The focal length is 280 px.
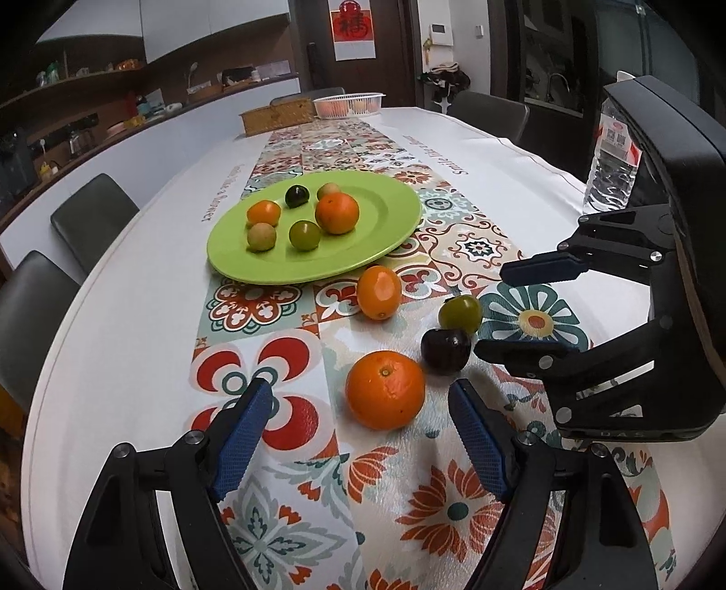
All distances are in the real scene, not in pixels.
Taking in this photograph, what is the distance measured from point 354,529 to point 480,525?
0.061 meters

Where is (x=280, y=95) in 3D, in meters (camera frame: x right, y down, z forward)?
(-0.523, -1.408, 1.392)

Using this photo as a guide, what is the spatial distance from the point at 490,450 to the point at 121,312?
1.134 ft

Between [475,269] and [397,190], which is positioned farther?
[397,190]

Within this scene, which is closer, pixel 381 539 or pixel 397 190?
pixel 381 539

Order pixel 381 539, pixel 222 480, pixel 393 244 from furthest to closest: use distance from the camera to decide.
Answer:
pixel 393 244, pixel 381 539, pixel 222 480

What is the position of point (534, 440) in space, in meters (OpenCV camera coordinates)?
(0.055, 0.042, 0.069)

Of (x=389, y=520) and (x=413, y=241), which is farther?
(x=413, y=241)

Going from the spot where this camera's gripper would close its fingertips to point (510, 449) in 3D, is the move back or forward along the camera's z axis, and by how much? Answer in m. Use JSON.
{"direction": "back", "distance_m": 0.062}

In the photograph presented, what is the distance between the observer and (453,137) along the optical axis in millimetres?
536

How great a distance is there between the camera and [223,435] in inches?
3.01

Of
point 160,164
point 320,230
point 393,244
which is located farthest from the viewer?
point 160,164

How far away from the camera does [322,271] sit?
197mm

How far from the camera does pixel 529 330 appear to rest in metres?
0.168

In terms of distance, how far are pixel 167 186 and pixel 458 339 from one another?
2.537 ft

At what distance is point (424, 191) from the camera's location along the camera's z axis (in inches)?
12.63

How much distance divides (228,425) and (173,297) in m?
0.209

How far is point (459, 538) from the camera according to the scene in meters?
0.092

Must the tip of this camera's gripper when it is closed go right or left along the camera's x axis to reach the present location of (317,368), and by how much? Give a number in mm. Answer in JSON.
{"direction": "left", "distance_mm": 26}

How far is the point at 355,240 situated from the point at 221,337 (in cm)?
14.0

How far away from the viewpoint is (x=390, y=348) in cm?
17.2

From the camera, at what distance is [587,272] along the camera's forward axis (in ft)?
0.664

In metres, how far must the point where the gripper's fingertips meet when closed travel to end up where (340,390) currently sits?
0.030

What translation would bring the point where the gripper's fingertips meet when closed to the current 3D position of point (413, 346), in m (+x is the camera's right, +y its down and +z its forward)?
(0.033, -0.011, 0.041)

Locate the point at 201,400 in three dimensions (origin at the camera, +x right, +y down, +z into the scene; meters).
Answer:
(-0.104, 0.061, 0.155)

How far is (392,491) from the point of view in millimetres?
114

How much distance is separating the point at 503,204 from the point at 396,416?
295 mm
